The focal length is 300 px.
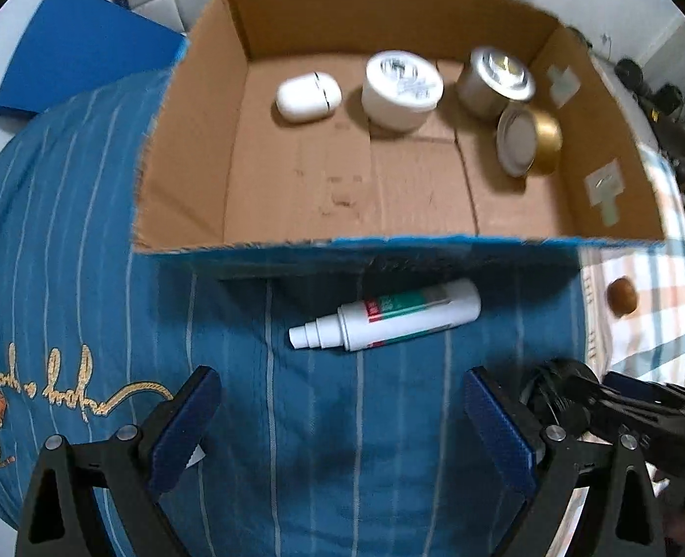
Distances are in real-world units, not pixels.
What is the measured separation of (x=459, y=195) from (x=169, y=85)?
221 millimetres

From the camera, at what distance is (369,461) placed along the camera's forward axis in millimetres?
193

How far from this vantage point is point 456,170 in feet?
0.753

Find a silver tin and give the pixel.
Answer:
(494,81)

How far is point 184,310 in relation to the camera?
0.207 meters

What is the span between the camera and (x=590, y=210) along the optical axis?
0.198 meters

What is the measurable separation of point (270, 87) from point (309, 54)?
60 mm

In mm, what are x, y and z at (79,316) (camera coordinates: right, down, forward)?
(-243, 36, 199)

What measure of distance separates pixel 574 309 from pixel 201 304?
12.36 inches

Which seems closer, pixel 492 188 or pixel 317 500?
pixel 317 500

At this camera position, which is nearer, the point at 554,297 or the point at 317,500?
the point at 317,500

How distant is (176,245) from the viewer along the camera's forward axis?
145 mm

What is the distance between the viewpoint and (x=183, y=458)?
0.234ft

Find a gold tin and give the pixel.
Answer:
(532, 141)

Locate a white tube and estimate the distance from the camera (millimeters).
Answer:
(386, 320), 189 millimeters

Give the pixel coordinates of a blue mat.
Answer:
(76, 49)

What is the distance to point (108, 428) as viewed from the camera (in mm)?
185

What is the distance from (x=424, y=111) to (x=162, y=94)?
261mm

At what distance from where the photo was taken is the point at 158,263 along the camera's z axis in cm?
21.1

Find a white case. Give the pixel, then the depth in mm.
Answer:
[308,96], 210 mm

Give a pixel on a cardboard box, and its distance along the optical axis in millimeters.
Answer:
(189, 168), 158 millimeters

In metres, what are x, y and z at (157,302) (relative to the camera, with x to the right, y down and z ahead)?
(-0.145, 0.019, 0.206)
